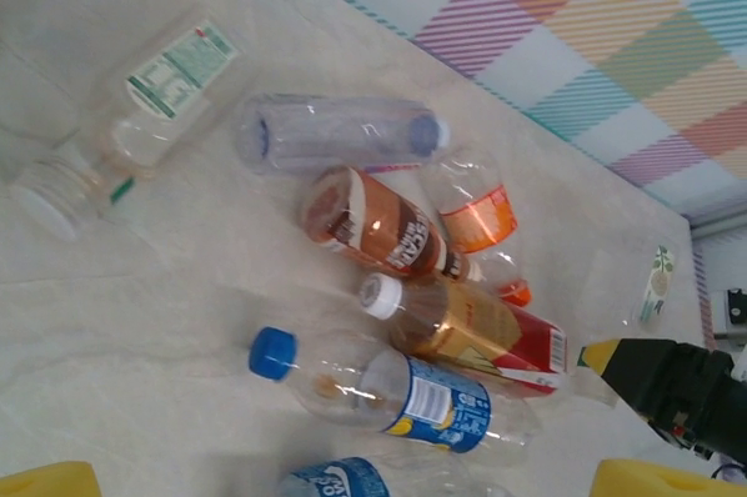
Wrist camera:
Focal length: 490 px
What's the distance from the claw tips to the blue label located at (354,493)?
About 20.2 centimetres.
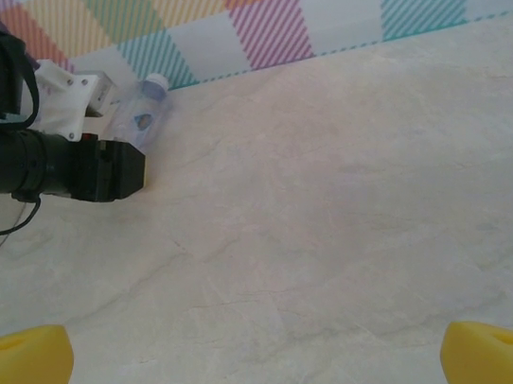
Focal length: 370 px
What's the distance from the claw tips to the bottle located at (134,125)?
About 44.3 centimetres.
